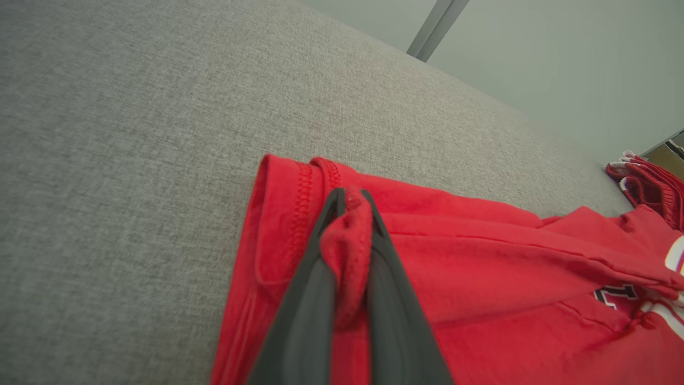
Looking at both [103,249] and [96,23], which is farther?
[96,23]

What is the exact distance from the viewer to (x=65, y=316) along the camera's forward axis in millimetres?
71

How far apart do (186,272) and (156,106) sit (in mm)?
82

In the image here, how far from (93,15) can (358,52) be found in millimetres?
195

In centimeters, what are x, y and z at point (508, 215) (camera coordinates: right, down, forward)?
(10.3, 2.1, 16.1)

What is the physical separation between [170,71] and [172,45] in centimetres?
2.6

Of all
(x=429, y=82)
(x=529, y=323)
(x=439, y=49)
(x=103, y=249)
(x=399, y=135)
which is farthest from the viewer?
(x=439, y=49)

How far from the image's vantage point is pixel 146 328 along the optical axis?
0.078 meters

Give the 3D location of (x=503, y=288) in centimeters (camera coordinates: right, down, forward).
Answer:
(7.5, 5.0, 12.0)

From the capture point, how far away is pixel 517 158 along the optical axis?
0.250 meters

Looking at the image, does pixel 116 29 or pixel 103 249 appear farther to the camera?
pixel 116 29

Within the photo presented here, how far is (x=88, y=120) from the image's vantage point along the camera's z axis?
10.4 cm

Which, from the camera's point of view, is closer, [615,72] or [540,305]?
[540,305]

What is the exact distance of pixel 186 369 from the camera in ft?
0.253

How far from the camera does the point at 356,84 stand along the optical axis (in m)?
0.206

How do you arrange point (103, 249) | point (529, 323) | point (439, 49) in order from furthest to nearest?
point (439, 49) > point (529, 323) > point (103, 249)

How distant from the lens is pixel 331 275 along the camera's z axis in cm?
6.7

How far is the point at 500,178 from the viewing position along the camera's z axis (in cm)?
21.1

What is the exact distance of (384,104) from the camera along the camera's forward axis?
0.676 ft

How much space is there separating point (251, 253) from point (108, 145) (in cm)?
7.4

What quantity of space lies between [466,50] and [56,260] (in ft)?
2.569

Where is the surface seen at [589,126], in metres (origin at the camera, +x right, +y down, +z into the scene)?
(0.796, -0.178, 0.815)

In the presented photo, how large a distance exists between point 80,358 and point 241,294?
0.046 meters
